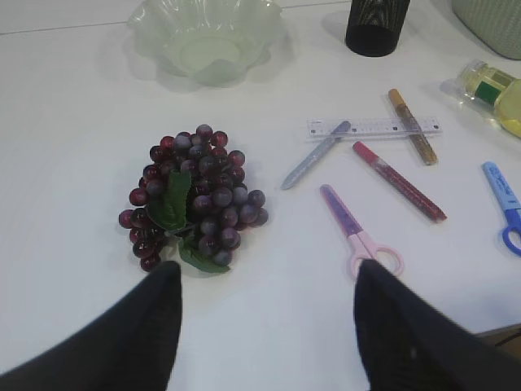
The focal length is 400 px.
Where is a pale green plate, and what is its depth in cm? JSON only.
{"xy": [207, 37], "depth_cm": 63.4}
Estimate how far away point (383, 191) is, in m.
0.44
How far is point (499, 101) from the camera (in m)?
0.50
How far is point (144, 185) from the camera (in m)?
0.42
